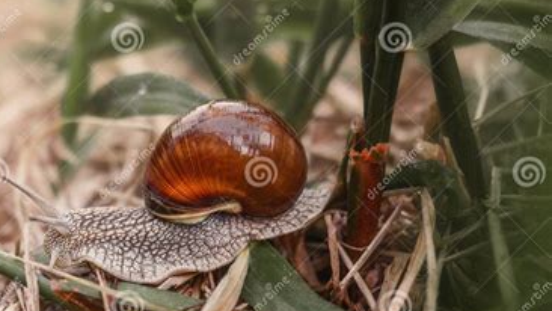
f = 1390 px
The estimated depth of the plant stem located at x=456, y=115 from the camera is 34.8 cm.
